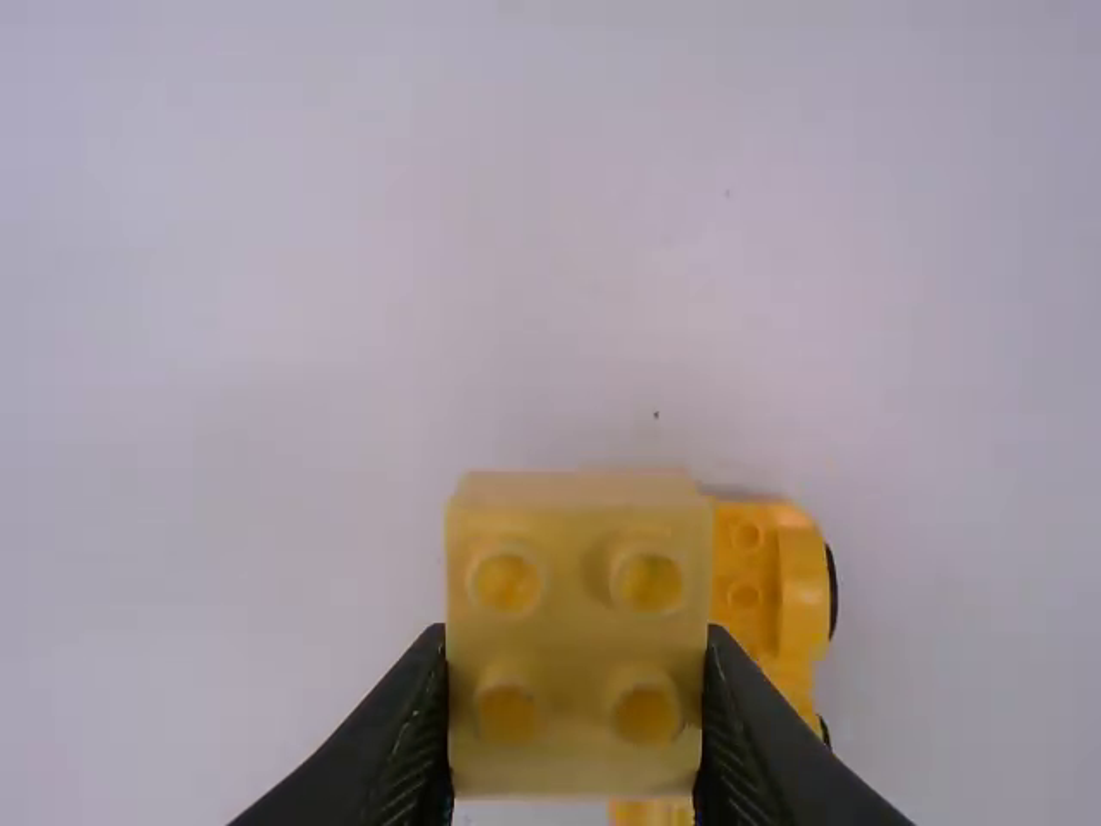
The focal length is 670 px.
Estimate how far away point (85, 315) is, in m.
0.233
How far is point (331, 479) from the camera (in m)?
0.218
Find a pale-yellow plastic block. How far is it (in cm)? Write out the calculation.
Location: (578, 572)
Edge pixels: (448, 634), (704, 634)
Span in pixels = 704 - 448 = 256 px
Physical span ≈ 3.3 cm
Depth = focal length × physical span / span in pixels = 670 × 3.3 / 256 = 8.6 cm
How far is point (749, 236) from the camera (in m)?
0.198
